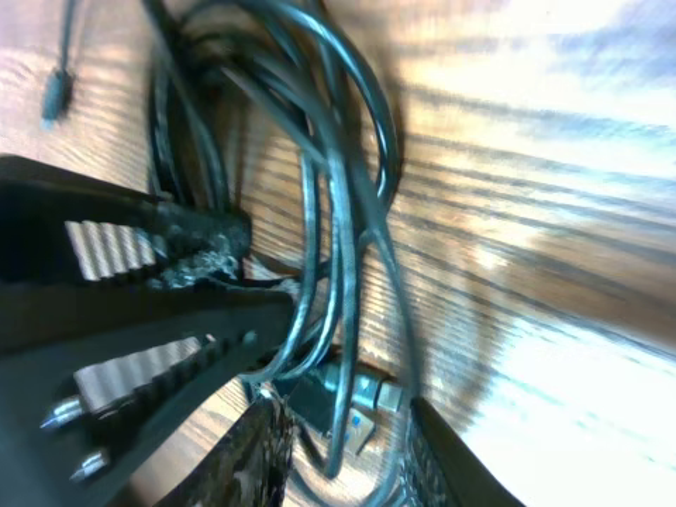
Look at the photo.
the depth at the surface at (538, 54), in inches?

3.3 inches

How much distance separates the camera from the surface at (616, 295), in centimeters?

8.8 centimeters

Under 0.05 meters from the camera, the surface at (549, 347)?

No

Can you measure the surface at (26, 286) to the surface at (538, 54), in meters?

0.112 meters

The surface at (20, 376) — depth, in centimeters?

8.5 centimeters

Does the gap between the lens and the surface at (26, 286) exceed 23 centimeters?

No

